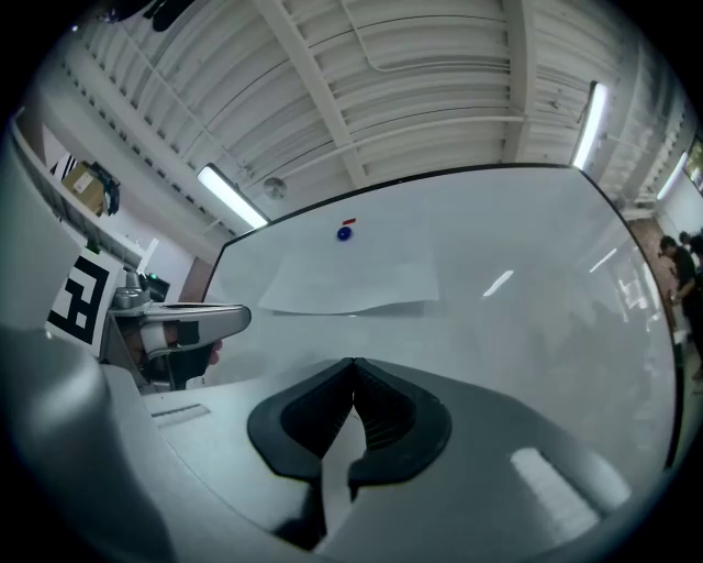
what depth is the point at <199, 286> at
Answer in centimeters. The point at <199, 286> sits about 362.8 cm away.
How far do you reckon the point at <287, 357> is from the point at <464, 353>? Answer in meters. Around 0.249 m, point to point.
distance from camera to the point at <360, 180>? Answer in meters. The point at <360, 180> sits about 1.370 m away.
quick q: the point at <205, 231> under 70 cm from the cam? No.
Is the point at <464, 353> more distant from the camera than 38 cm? No.
